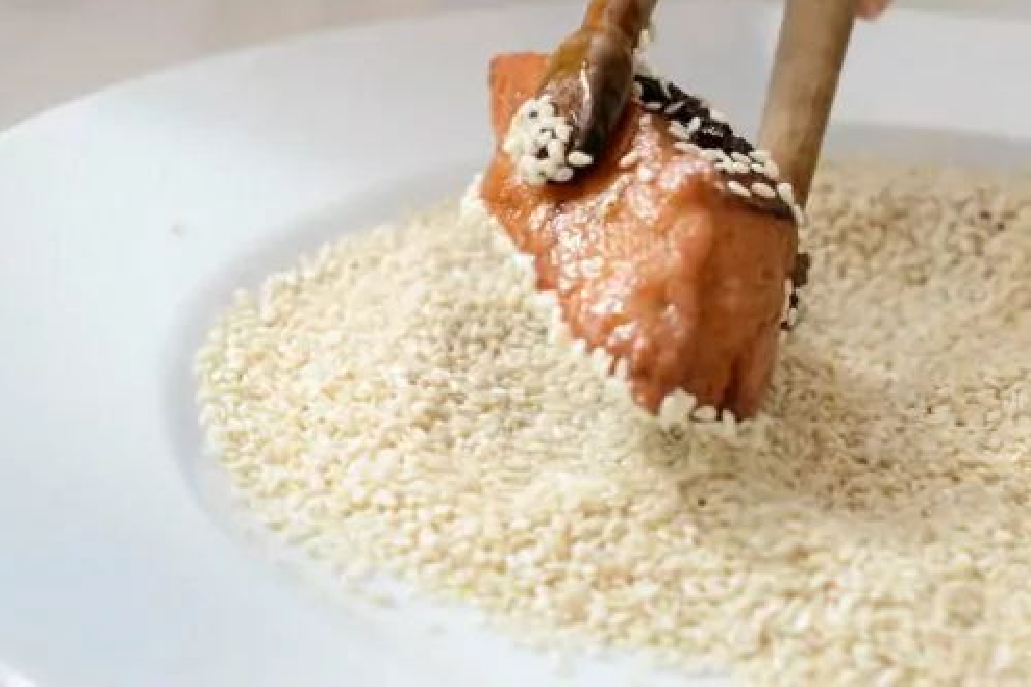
### Which is larger in absolute terms, the tong tip at pixel (573, 107) or the fried makroud piece at pixel (655, 238)?
fried makroud piece

### Give me the range from the camera to the tong tip at pixel (573, 107). Give it in centimeters. Roughly is fine.
34

### Planning a pinch grasp on the tong tip at pixel (573, 107): how wide is it? Give it in centimeters. Roughly is fine.
1

### Planning a pinch grasp: is the fried makroud piece at pixel (655, 238) narrower than the 6.6 centimetres finger gap? True or false?
true

### Report the point-to-point distance between the fried makroud piece at pixel (655, 238) and the tong tip at pixel (573, 107). Give it in centimeters. Roughly is fine.
2

